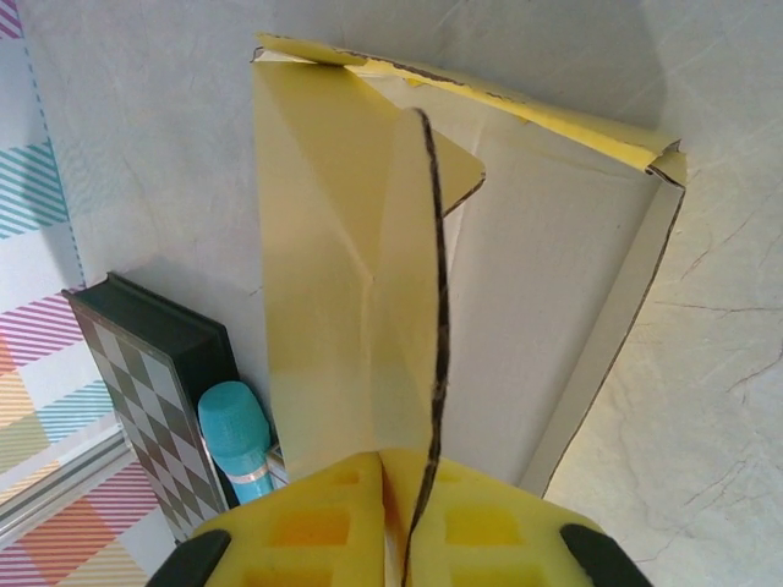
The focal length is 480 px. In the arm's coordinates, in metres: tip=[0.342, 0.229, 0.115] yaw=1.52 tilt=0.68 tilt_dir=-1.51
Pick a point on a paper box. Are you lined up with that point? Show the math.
Paper box: pixel (558, 239)
Spot straight below the gripper: (584, 277)
Gap right in the picture ≈ -0.011 m
Gap up in the picture ≈ 0.011 m
Picture right, in the arm's axes = (cos(yaw), sin(yaw)) = (cos(1.52), sin(1.52)) = (0.051, 0.999)
Picture up, in the arm's axes = (-sin(yaw), cos(yaw)) = (-0.999, 0.051)
Move = gap right · picture right + gap up · picture up = -0.011 · (0.051, 0.999) + 0.011 · (-0.999, 0.051) = (-0.012, -0.010) m
Goal = tip + move = (0.342, 0.229) + (-0.012, -0.010) = (0.330, 0.219) m
Distance to move = √((-0.012)² + (-0.010)²) = 0.016 m
Lined up (within 0.02 m)? 0.016 < 0.02, so yes
